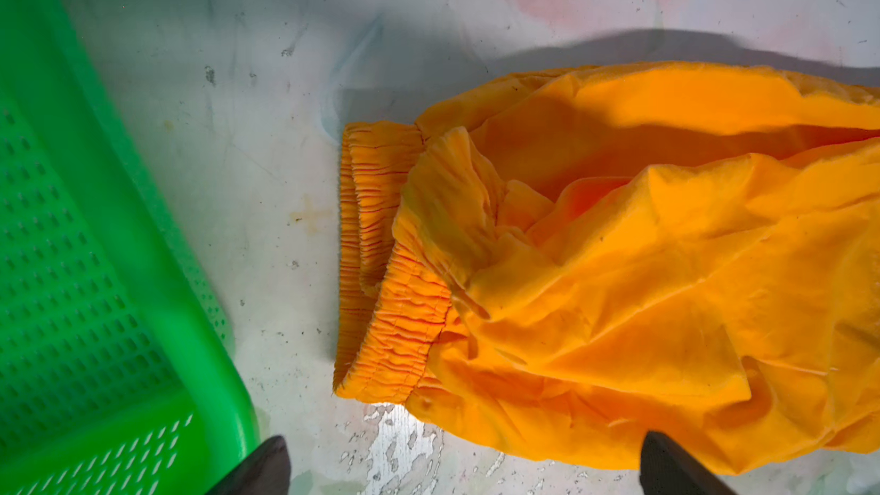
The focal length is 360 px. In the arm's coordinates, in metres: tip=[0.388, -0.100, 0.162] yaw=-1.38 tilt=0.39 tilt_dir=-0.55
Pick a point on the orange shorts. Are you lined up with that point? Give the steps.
Orange shorts: pixel (628, 245)
Where the gripper would land: (410, 303)
Gap right in the image ≈ 0.120 m
Gap up in the image ≈ 0.026 m
Image right, in the arm's axes = (cos(yaw), sin(yaw)) = (cos(-1.38), sin(-1.38)) = (0.190, -0.982)
Image up, in the arm's axes = (-sin(yaw), cos(yaw)) = (0.982, 0.190)
Move = gap right · image right + gap up · image up = 0.120 · (0.190, -0.982) + 0.026 · (0.982, 0.190) = (0.048, -0.113) m
Goal = tip + move = (0.388, -0.100) + (0.048, -0.113) = (0.436, -0.213) m
Length of the move = √(0.048² + (-0.113)²) = 0.123 m
Lined up (within 0.02 m)? 0.123 ≥ 0.02, so no
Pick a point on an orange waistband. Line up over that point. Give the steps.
Orange waistband: pixel (393, 298)
Where the gripper would land: (410, 303)
Gap right in the image ≈ -0.008 m
Gap up in the image ≈ 0.004 m
Image right, in the arm's axes = (cos(yaw), sin(yaw)) = (cos(-1.38), sin(-1.38)) = (0.190, -0.982)
Image up, in the arm's axes = (-sin(yaw), cos(yaw)) = (0.982, 0.190)
Move = gap right · image right + gap up · image up = -0.008 · (0.190, -0.982) + 0.004 · (0.982, 0.190) = (0.002, 0.009) m
Goal = tip + move = (0.388, -0.100) + (0.002, 0.009) = (0.390, -0.091) m
Length of the move = √(0.002² + 0.009²) = 0.009 m
Lined up already (within 0.02 m)? 0.009 < 0.02, so yes
